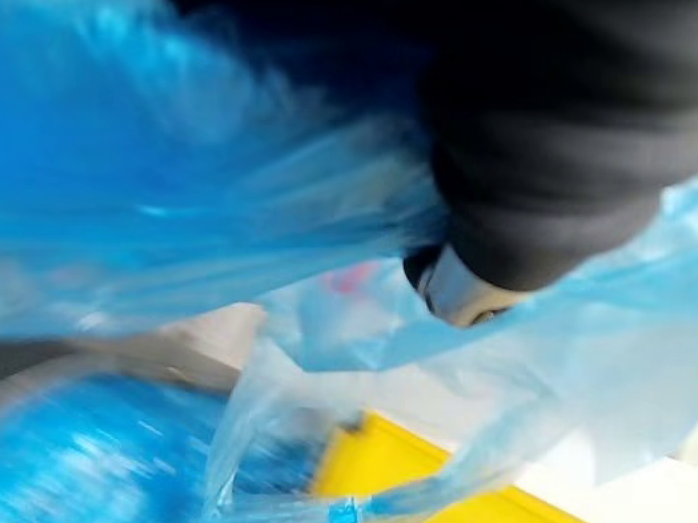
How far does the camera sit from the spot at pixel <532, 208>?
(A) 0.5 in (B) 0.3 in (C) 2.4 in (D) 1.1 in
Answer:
(C) 2.4 in
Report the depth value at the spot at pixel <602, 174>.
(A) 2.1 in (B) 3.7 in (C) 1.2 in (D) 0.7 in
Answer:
(A) 2.1 in
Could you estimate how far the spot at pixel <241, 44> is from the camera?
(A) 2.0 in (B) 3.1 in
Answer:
(B) 3.1 in
